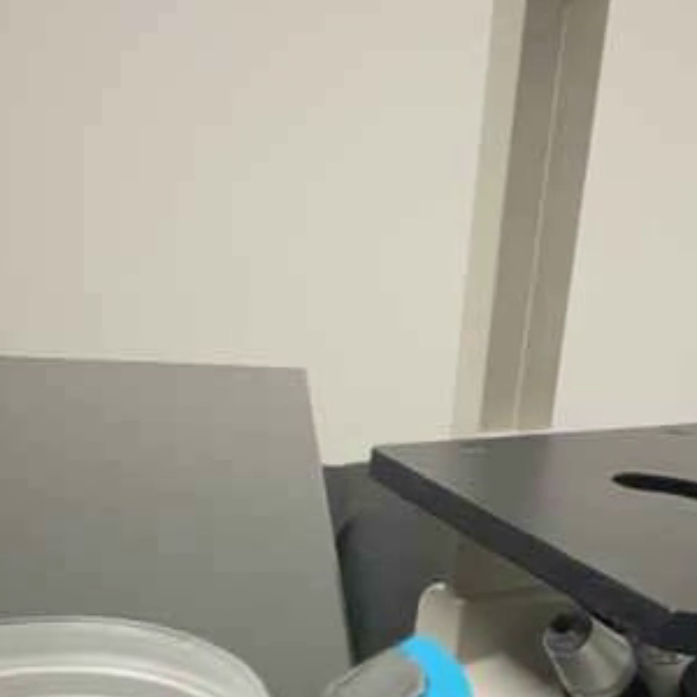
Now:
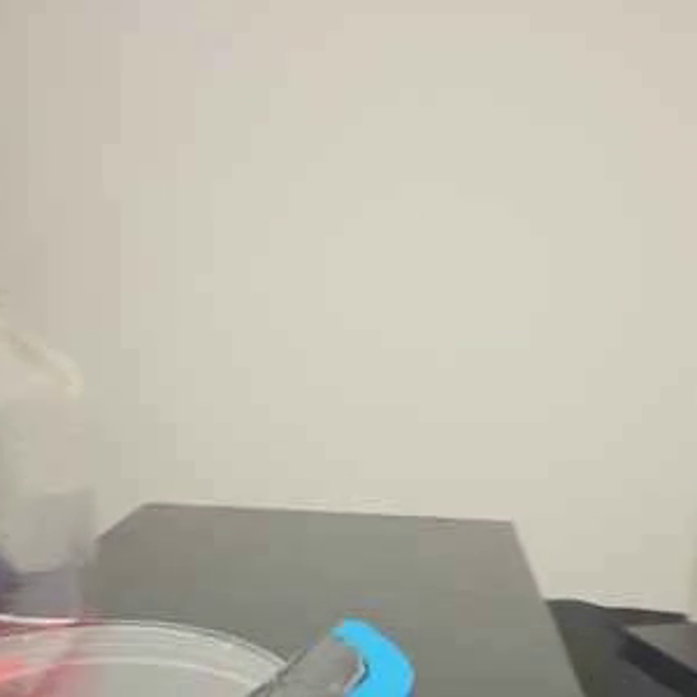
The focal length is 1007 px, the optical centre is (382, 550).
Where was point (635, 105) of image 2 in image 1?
out of view
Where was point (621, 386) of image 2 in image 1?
[427, 238]
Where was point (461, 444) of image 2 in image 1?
[266, 301]
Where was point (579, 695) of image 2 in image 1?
[326, 519]
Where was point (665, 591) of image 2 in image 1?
hidden
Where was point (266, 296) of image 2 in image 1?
[41, 132]
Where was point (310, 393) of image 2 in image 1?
[99, 244]
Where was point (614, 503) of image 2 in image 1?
[424, 361]
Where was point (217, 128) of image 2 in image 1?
out of view
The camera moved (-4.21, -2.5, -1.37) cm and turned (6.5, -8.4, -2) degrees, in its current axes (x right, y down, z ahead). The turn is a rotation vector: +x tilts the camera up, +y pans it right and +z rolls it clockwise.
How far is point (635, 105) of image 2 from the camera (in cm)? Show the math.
Same point in image 1: out of view, so can't triangulate
Depth by eye ~ 100.6 cm
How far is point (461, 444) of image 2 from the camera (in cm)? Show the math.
Same point in image 1: (266, 301)
Lens distortion: small
Corrected for the turn = (266, 301) rotated by (-6.5, 8.4, 2) degrees = (422, 419)
Disparity in x = 422 - 461 = -39 px
Pixels from centre = 422 - 382 = 40 px
Depth = (focal length * move right - pixels from centre * move ahead) / disparity = (1007 * (-4.21) - 40 * (-1.37)) / (-39) = (-4239.47 - (-54.8)) / (-39) = -4184.67 / (-39) = 107.3 cm
